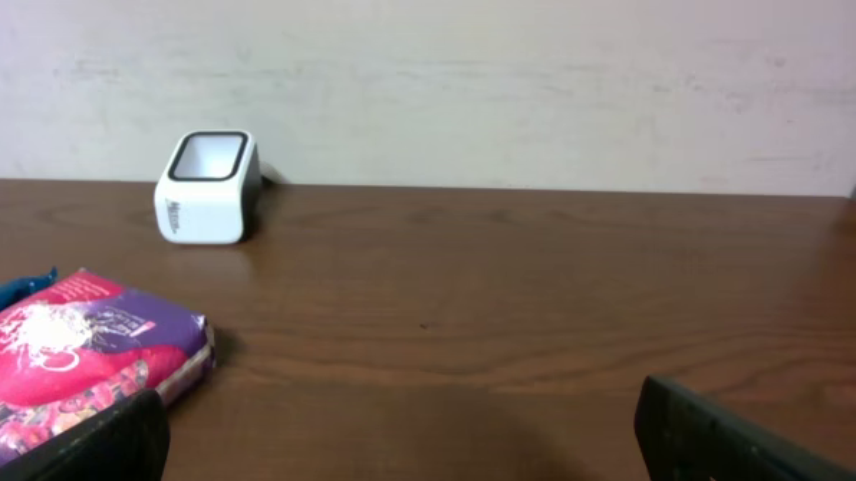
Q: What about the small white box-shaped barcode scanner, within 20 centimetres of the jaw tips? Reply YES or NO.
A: NO
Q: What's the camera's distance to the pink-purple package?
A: About 27 centimetres
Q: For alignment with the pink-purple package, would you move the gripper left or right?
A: Left
